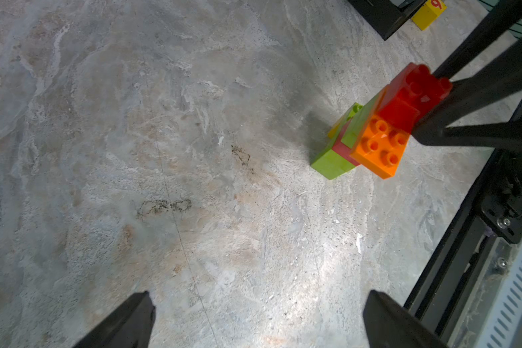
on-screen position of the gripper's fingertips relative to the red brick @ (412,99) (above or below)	Below.
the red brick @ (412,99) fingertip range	156 millimetres.
